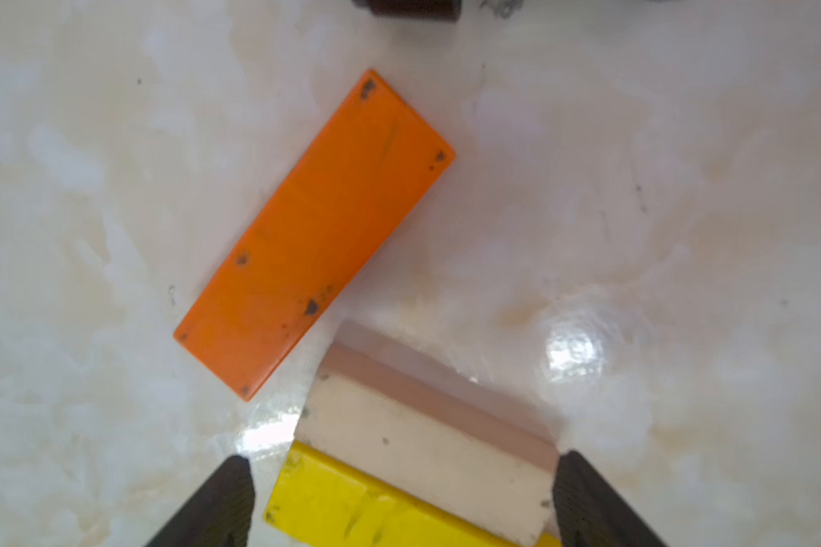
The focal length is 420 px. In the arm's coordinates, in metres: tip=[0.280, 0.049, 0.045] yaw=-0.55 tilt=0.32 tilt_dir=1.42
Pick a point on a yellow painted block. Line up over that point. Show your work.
Yellow painted block: at (404, 537)
Spot straight below the gripper: (408, 423)
Error right in the picture ≈ -0.001 m
Error up in the picture ≈ -0.033 m
Picture right, in the arm's axes = (cos(yaw), sin(yaw)) = (cos(-0.55), sin(-0.55)) = (0.853, -0.523)
Picture up, in the arm's axes = (-sin(yaw), cos(yaw)) = (0.523, 0.853)
Move = error right × picture right + error up × picture up = -0.001 × (0.853, -0.523) + (-0.033) × (0.523, 0.853) = (-0.018, -0.028) m
Goal = tip + move = (0.280, 0.049) + (-0.018, -0.028) = (0.262, 0.021) m
Length of the move = √((-0.018)² + (-0.028)²) = 0.033 m
Lined up already (within 0.02 m)? 0.033 ≥ 0.02, so no
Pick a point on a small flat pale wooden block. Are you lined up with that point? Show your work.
Small flat pale wooden block: at (427, 457)
Spot straight below the gripper: (408, 423)
Error right in the picture ≈ 0.006 m
Error up in the picture ≈ -0.009 m
Picture right, in the arm's axes = (cos(yaw), sin(yaw)) = (cos(-0.55), sin(-0.55)) = (0.853, -0.523)
Picture up, in the arm's axes = (-sin(yaw), cos(yaw)) = (0.523, 0.853)
Move = error right × picture right + error up × picture up = 0.006 × (0.853, -0.523) + (-0.009) × (0.523, 0.853) = (0.000, -0.011) m
Goal = tip + move = (0.280, 0.049) + (0.000, -0.011) = (0.280, 0.038) m
Length of the move = √(0.000² + (-0.011)²) = 0.011 m
Lined up (within 0.02 m)? 0.011 < 0.02, so yes
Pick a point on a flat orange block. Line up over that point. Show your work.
Flat orange block: at (315, 234)
Spot straight below the gripper: (408, 423)
Error right in the picture ≈ -0.024 m
Error up in the picture ≈ 0.050 m
Picture right, in the arm's axes = (cos(yaw), sin(yaw)) = (cos(-0.55), sin(-0.55)) = (0.853, -0.523)
Picture up, in the arm's axes = (-sin(yaw), cos(yaw)) = (0.523, 0.853)
Move = error right × picture right + error up × picture up = -0.024 × (0.853, -0.523) + 0.050 × (0.523, 0.853) = (0.006, 0.055) m
Goal = tip + move = (0.280, 0.049) + (0.006, 0.055) = (0.286, 0.104) m
Length of the move = √(0.006² + 0.055²) = 0.055 m
Lined up already (within 0.02 m)? 0.055 ≥ 0.02, so no
